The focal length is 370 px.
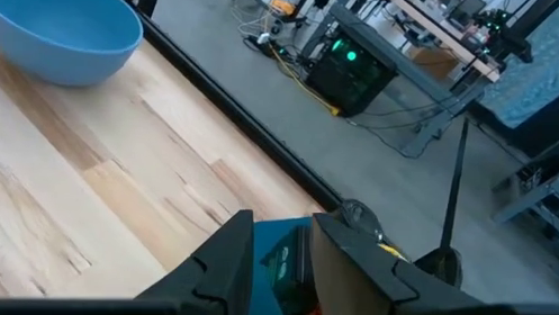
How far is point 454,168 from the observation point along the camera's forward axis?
362.6cm

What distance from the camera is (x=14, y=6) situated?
366 millimetres

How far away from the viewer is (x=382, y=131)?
3281mm

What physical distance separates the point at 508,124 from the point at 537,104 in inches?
14.93

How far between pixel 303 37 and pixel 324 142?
148.7 centimetres

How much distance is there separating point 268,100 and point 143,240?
2303mm

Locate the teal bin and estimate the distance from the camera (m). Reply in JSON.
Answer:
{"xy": [277, 264], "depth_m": 0.300}

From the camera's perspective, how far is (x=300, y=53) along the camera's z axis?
3.33m

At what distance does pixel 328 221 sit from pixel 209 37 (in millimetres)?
2840

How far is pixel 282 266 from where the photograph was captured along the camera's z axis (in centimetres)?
29.0

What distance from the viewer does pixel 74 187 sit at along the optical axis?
0.30 meters

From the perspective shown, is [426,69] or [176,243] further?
[426,69]

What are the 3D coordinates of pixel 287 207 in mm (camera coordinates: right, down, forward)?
(9, 61, 445)

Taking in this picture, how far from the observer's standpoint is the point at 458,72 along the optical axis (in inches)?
127.63

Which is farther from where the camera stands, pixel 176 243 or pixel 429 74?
pixel 429 74

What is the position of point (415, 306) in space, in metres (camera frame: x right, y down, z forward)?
(0.021, 0.023, 0.057)

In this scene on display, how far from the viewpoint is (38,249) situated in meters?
0.25

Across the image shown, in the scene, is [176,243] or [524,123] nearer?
[176,243]
